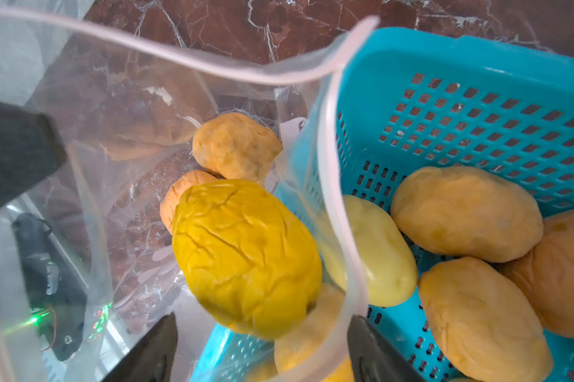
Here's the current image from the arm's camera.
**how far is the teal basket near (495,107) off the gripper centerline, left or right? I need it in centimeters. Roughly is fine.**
Close to 15 cm right.

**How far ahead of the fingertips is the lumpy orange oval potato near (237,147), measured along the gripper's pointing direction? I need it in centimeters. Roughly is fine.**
About 14 cm along the axis.

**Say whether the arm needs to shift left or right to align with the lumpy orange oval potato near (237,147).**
Left, as far as I can tell.

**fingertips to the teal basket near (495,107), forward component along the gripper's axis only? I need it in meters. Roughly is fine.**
Roughly 0.09 m.

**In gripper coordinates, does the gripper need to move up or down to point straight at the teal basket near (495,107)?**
Move up.

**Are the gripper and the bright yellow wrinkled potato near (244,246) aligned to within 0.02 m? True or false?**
false

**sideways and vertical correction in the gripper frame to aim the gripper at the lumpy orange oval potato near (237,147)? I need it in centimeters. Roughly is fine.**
It's 2 cm left and 3 cm up.

